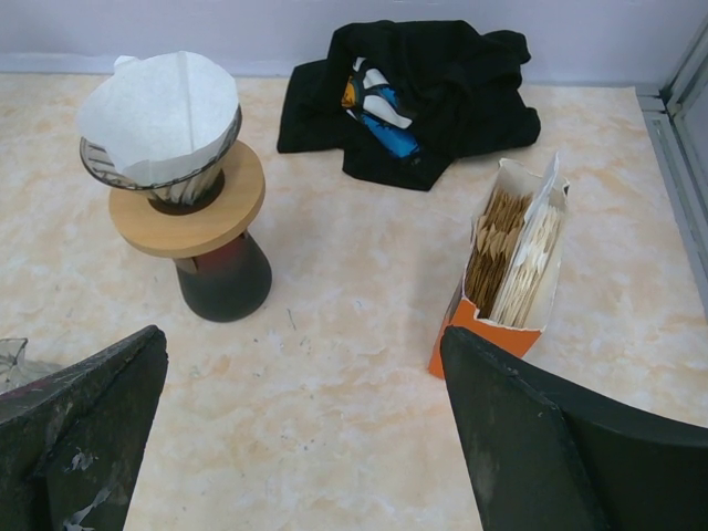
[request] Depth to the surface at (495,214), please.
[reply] Roughly 369 mm
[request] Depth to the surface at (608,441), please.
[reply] Roughly 70 mm
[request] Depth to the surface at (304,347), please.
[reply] Roughly 437 mm
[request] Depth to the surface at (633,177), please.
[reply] Roughly 544 mm
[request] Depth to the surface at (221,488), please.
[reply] Roughly 370 mm
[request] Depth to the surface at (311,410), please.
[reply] Roughly 405 mm
